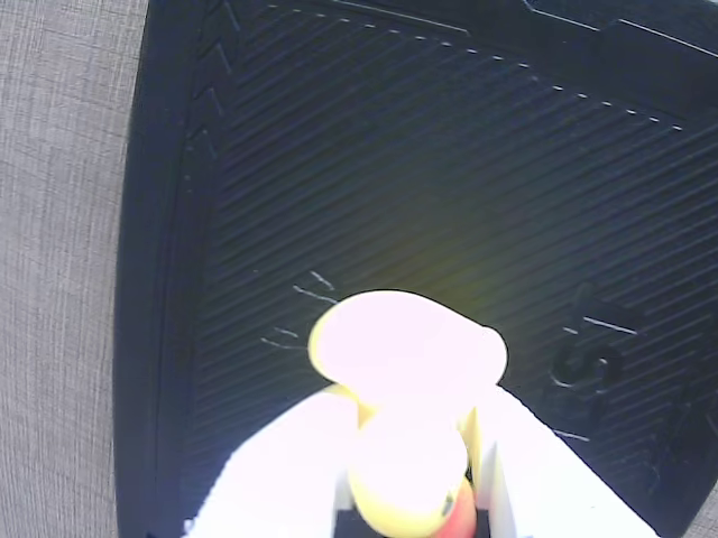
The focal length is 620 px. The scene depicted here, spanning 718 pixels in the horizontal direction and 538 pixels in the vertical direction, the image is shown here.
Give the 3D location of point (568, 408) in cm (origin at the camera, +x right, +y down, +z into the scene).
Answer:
(3.5, 3.0, 12.3)

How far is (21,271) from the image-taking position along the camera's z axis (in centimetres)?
13.3

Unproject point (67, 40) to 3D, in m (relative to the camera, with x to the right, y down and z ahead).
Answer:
(-0.074, -0.049, 0.107)

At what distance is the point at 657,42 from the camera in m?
0.093

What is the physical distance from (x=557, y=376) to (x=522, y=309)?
1.7cm

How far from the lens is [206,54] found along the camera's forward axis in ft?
0.343

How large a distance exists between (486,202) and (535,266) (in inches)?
0.60

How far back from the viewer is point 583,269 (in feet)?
0.364

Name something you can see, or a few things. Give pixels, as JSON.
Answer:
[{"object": "duck", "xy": [406, 380]}]

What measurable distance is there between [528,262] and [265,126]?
55 millimetres

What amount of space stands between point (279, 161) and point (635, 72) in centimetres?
6.7

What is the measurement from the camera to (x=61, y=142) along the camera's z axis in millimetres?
117

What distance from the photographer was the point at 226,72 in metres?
0.105

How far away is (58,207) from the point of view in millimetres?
123

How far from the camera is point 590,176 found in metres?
0.104
